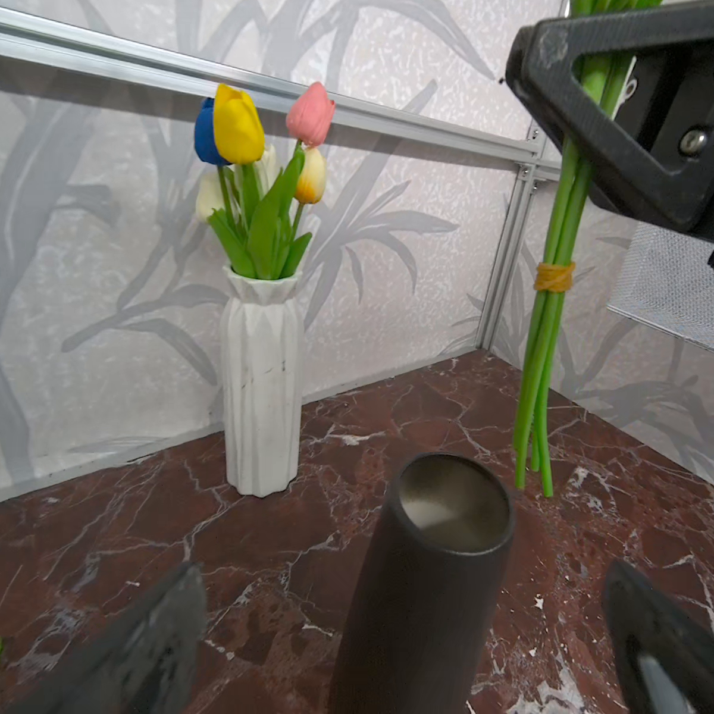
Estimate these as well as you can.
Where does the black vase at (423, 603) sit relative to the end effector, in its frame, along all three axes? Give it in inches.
0.4 in to the right / 4.0 in down / 2.5 in forward
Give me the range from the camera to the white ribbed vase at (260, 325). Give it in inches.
14.7 in
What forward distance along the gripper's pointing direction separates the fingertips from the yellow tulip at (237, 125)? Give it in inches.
9.4 in
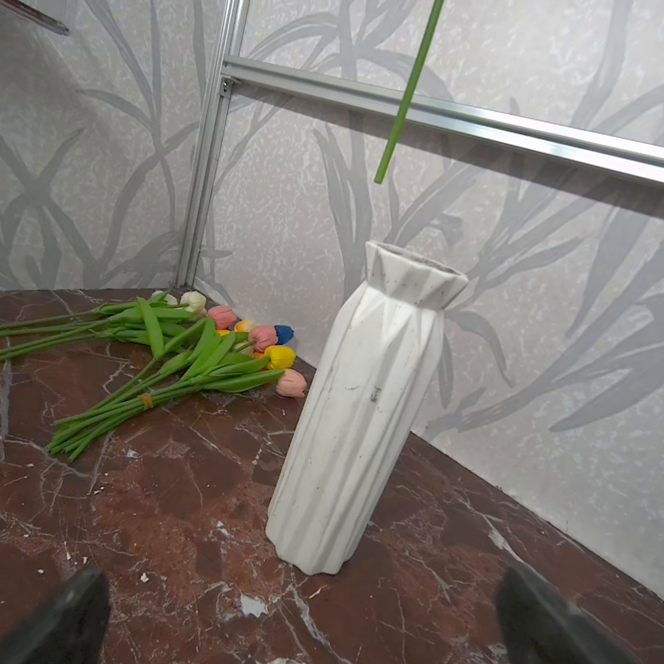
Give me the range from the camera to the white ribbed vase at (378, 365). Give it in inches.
10.1 in
